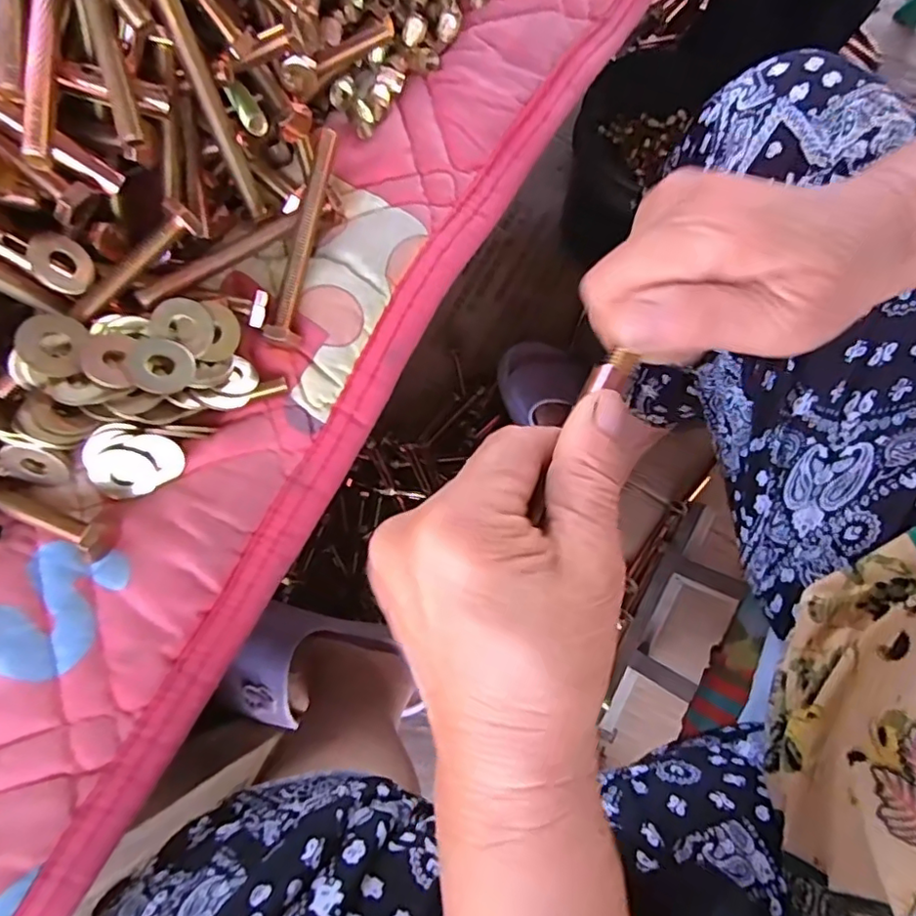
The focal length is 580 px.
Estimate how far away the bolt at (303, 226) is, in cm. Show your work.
Opposite edges: (323, 127), (279, 345)
Actual size ≈ 10.2 cm
Size in the image = √((323 - 279)² + (345 - 127)²) = 222 px
Distance = focal length × actual size / size in the image = 580 × 10.2 / 222 = 26.6 cm
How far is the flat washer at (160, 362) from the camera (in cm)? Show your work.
Opposite edges: (124, 366), (196, 366)
Actual size ≈ 2.9 cm
Size in the image = 196 - 124 = 72 px
Distance = focal length × actual size / size in the image = 580 × 2.9 / 72 = 23.4 cm
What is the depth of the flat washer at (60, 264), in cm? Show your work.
Opposite edges: (27, 261), (93, 261)
Actual size ≈ 2.6 cm
Size in the image = 93 - 27 = 66 px
Distance = focal length × actual size / size in the image = 580 × 2.6 / 66 = 22.8 cm
